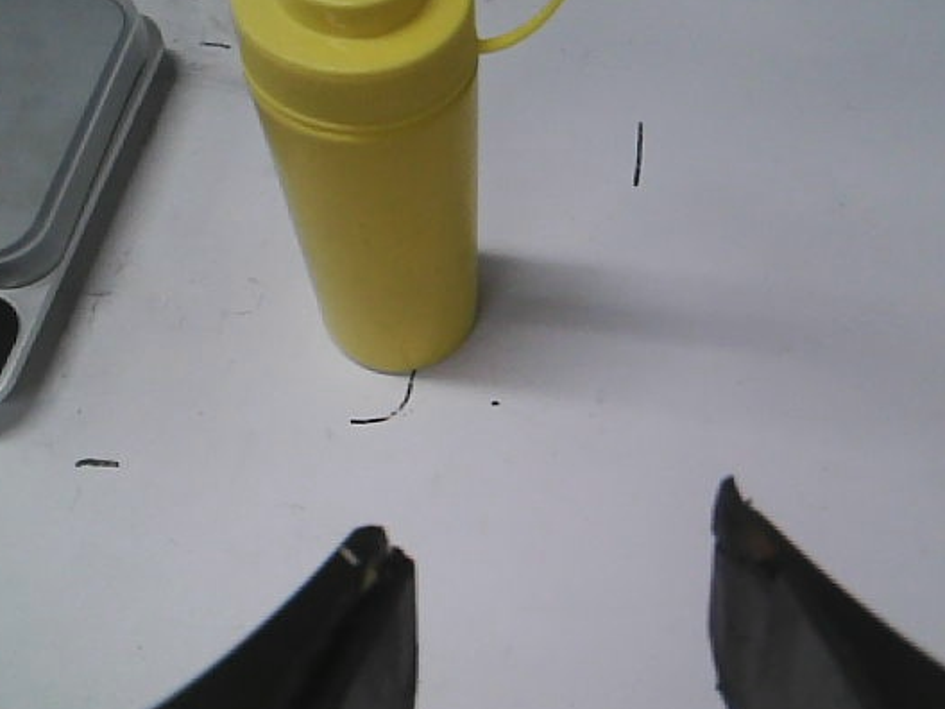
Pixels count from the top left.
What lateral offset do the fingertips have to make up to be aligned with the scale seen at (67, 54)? Left by 20.1cm.
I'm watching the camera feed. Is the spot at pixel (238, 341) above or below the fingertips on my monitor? Above.
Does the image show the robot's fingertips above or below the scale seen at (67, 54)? Below.
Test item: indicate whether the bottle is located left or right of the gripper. Left.
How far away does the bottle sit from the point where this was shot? 21.3cm.
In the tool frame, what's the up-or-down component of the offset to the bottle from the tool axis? Up by 6.3cm.
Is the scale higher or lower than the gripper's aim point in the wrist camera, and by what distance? Up by 5.3cm.
